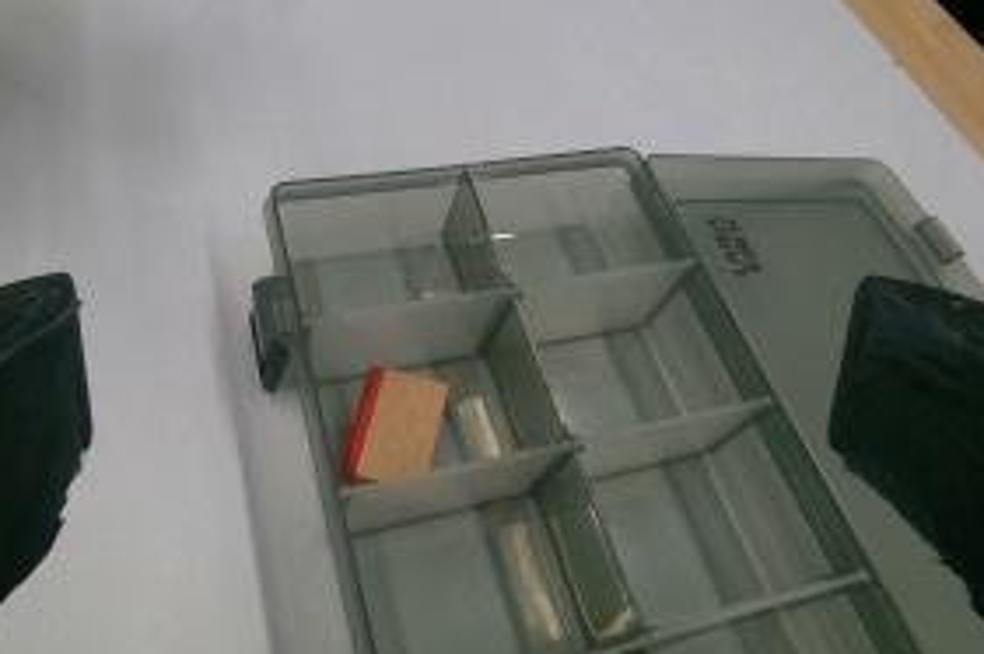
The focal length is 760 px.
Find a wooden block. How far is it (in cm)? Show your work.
Location: (393, 431)
Edge pixels: (358, 421), (436, 441)
Apparent size = √((436 − 358)² + (441 − 421)²) = 81 px
Physical size ≈ 2.4 cm
Depth = focal length × physical size ÷ apparent size = 760 × 2.4 ÷ 81 = 22.5 cm
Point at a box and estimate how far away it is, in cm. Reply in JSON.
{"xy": [611, 288], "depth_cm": 24.2}
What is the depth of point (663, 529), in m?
0.233
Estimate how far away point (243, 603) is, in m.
0.205
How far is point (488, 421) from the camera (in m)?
0.245
